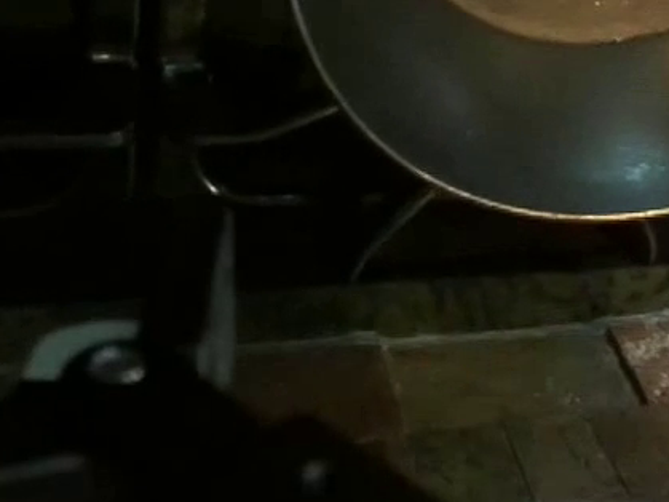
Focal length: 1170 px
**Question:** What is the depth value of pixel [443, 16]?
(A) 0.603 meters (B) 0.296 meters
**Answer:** B

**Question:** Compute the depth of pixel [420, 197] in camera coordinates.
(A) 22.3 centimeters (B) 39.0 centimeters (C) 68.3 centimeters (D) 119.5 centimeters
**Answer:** B

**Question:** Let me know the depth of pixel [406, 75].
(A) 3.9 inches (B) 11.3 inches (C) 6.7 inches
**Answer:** B

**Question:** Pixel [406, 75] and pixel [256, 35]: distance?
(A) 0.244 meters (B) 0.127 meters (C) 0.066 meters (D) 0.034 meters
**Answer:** C

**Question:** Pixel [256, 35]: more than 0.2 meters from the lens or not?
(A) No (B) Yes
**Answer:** B

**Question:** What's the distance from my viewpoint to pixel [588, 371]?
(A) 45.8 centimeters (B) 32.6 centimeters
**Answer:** A

